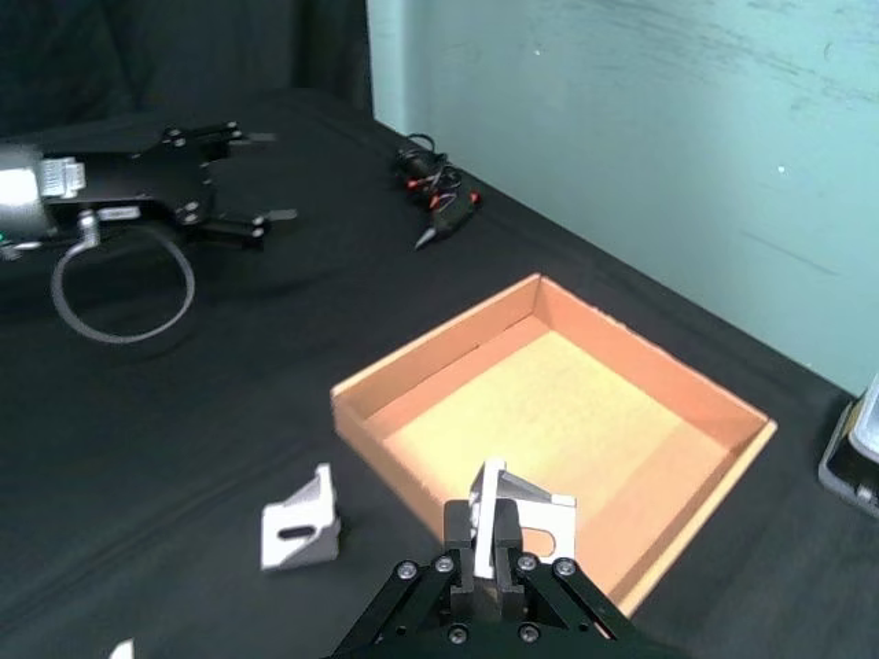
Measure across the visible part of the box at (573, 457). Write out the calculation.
True size ~ 20.2 cm
Edges: (400, 348), (694, 534)
Apparent size = sqrt((694 - 400)**2 + (534 - 348)**2) = 348 px
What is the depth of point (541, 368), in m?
0.415
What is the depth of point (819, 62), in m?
0.569
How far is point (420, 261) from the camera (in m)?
0.511
